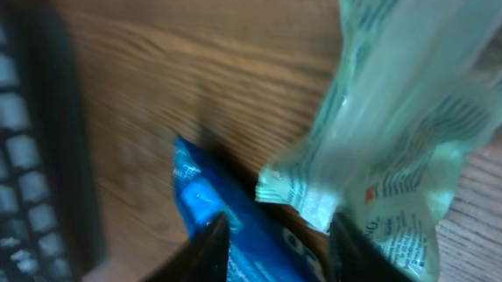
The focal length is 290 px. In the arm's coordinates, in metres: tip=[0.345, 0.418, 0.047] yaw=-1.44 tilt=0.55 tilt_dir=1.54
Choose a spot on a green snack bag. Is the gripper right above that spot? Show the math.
Green snack bag: pixel (450, 59)
Where the gripper would land: (300, 201)
Offset right in the image ≈ 0.039 m
Offset up in the image ≈ 0.054 m
Image right, in the arm's axes = (cos(yaw), sin(yaw)) = (cos(-1.44), sin(-1.44)) = (0.130, -0.991)
Image up, in the arm's axes = (-sin(yaw), cos(yaw)) = (0.991, 0.130)
Move = offset right × image right + offset up × image up = 0.039 × (0.130, -0.991) + 0.054 × (0.991, 0.130) = (0.059, -0.032) m
Target = tip + move = (0.345, 0.418) + (0.059, -0.032) = (0.404, 0.386) m
Distance to move = √(0.059² + (-0.032)²) = 0.067 m
Lined up (within 0.02 m)? 0.067 ≥ 0.02, so no
